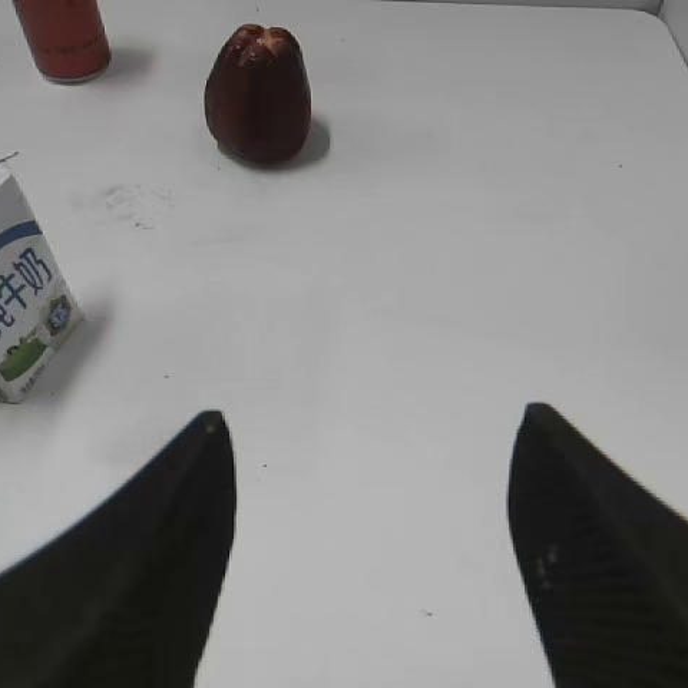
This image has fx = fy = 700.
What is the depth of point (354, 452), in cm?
31.6
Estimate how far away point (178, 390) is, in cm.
33.8
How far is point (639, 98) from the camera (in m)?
0.48
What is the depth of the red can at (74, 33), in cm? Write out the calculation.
Physical span ~ 5.2 cm
Edge pixels: (29, 46), (103, 25)
Span in pixels = sqrt((103 - 29)**2 + (46 - 25)**2) = 77 px
Depth = focal length * physical span / span in pixels = 700 * 5.2 / 77 = 47.3 cm
